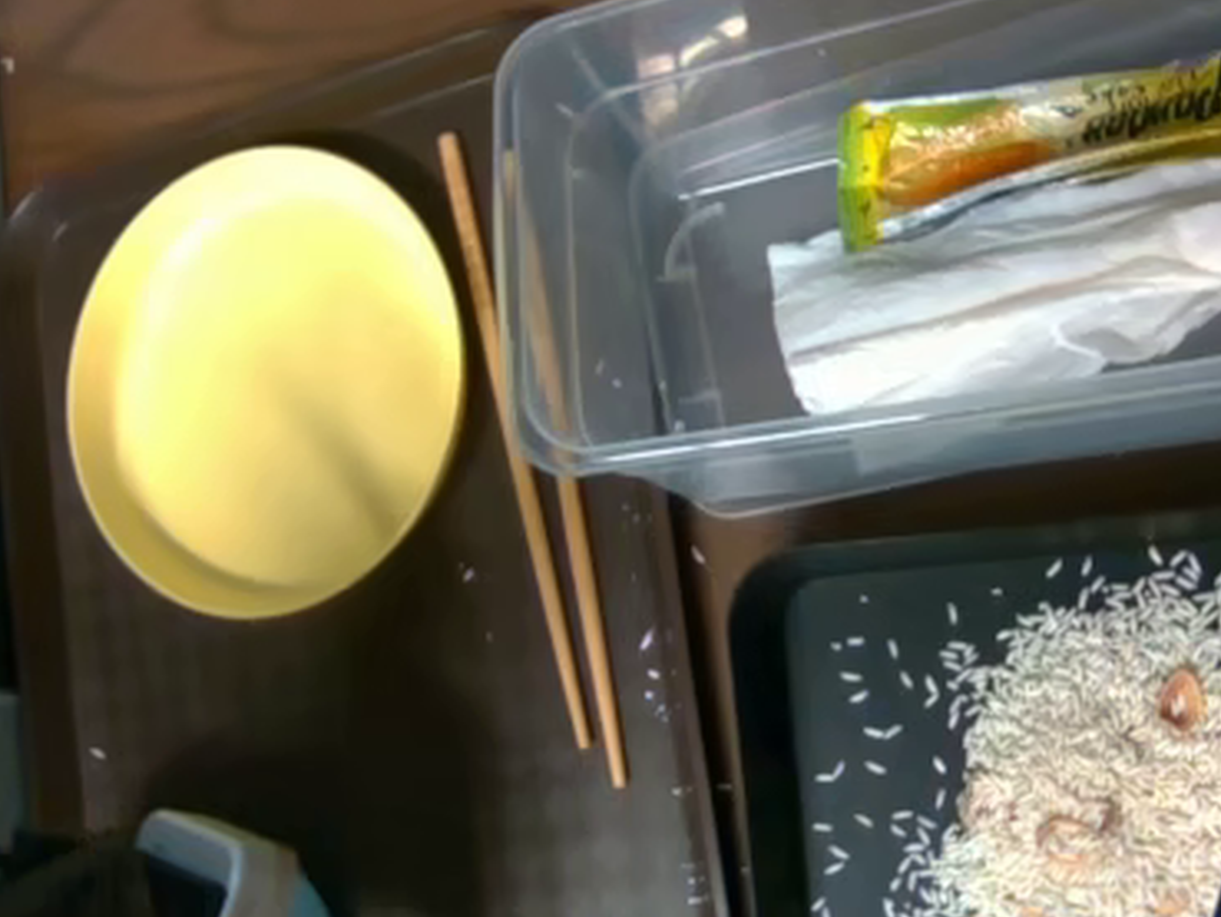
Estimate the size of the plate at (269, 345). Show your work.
Real size ≈ 18.5 cm
Edges: (266, 150), (266, 617)
Size in pixels = 617 − 150 = 467 px
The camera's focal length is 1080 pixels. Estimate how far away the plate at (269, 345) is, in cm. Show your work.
Depth = focal length × real size ÷ size in pixels = 1080 × 18.5 ÷ 467 = 42.8 cm
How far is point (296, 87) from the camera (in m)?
0.441
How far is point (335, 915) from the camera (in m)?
0.421
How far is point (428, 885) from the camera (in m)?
0.409
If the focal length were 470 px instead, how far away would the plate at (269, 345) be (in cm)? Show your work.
Depth = focal length × real size ÷ size in pixels = 470 × 18.5 ÷ 467 = 18.6 cm
